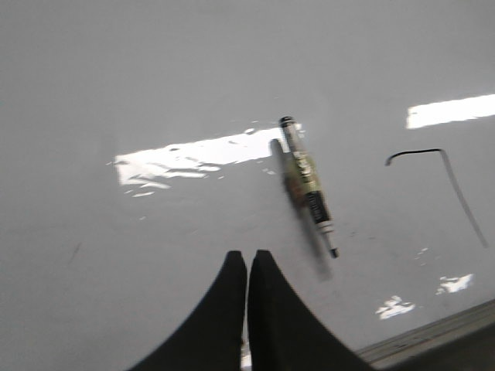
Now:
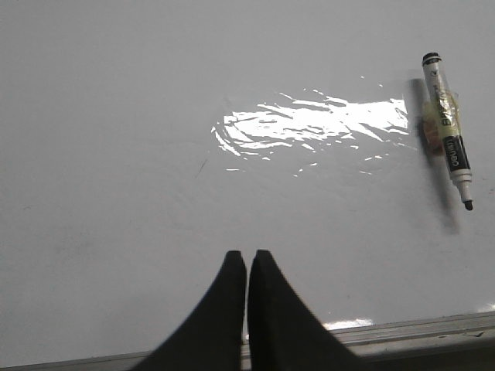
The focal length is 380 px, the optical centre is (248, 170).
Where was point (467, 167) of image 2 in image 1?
[329, 218]
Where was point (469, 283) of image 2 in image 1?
[344, 323]
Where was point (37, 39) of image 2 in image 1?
out of view
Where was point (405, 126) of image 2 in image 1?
[273, 183]
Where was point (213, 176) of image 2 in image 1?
[88, 261]
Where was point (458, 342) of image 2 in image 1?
out of view
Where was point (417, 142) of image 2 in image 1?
[286, 197]
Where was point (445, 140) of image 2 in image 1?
[306, 195]
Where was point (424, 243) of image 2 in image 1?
[302, 293]
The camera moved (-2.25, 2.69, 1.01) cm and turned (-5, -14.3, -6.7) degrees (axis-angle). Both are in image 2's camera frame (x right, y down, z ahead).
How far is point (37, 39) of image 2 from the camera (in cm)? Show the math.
Same point in image 1: out of view, so can't triangulate
Depth ≈ 34.0 cm
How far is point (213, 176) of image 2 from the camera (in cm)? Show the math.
Same point in image 1: (88, 261)
Lens distortion: small
Corrected for the turn = (88, 261) rotated by (5, 14.3, 6.7) degrees = (186, 209)
Disparity in y = 209 - 176 = 33 px
Pixels from centre = 209 - 170 = 39 px
Depth = (focal length * move down - pixels from centre * move ahead) / disparity = (380 * 2.69 - 39 * 1.01) / 33 = (1022.2 - 39.39) / 33 = 982.81 / 33 = 29.8 cm
